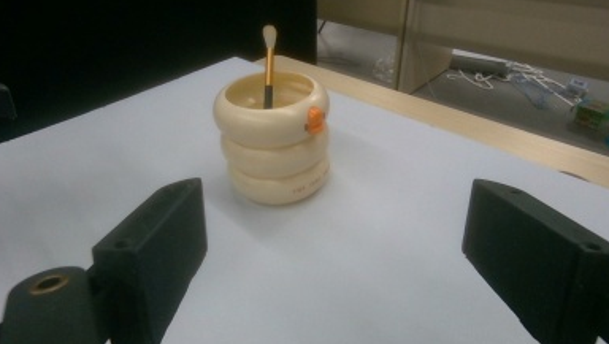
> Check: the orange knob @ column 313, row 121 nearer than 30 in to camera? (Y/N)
Y
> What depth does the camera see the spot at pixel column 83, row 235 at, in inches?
12.1 in
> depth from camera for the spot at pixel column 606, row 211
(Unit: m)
0.308 m
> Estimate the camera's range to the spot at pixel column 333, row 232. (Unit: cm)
30.1 cm
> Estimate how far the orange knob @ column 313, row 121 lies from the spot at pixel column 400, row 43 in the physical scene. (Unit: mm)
1653 mm
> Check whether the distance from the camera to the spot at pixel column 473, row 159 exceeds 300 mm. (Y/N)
Y
